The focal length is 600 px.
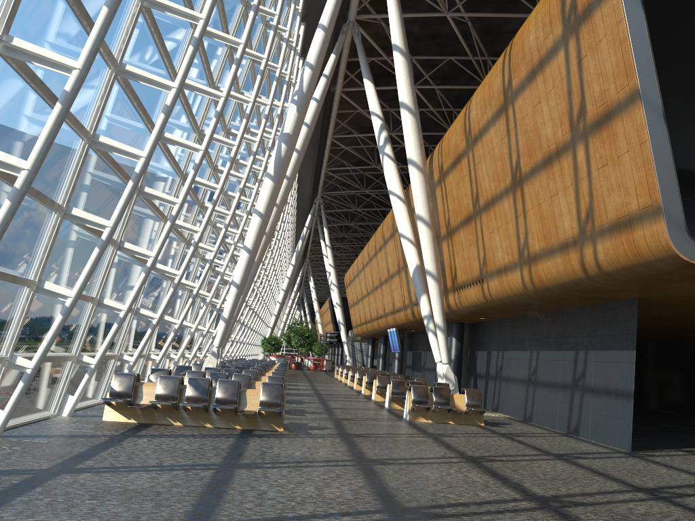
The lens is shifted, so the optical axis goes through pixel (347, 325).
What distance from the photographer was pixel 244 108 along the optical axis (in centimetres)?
1854

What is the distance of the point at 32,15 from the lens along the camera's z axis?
6392mm

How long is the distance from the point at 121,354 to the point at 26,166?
8464mm

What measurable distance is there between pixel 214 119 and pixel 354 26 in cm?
1447

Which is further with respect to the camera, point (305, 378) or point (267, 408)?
point (305, 378)

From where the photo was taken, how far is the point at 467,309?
58.9 feet

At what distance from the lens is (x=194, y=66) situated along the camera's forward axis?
12356 mm

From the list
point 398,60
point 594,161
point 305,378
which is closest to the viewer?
point 594,161

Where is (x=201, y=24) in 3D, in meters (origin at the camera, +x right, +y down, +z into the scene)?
(-2.13, -4.41, 8.76)

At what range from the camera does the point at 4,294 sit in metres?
7.79

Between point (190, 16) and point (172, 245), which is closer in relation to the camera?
point (190, 16)

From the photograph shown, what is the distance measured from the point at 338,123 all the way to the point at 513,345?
26305 millimetres

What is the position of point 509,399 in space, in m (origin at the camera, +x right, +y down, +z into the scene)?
(4.94, 2.25, 18.27)

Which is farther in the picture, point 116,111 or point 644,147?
point 116,111

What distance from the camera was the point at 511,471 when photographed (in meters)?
8.49

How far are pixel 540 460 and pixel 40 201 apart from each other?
326 inches

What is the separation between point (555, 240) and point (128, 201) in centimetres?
753

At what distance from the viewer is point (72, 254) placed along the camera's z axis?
9.50 meters

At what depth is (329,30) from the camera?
56.9 ft

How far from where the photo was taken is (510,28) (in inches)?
1134

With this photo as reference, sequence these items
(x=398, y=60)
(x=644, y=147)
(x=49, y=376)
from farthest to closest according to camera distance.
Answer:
(x=398, y=60) > (x=49, y=376) > (x=644, y=147)

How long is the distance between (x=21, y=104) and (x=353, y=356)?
55069 millimetres

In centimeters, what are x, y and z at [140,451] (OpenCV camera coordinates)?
(-277, 169, 802)
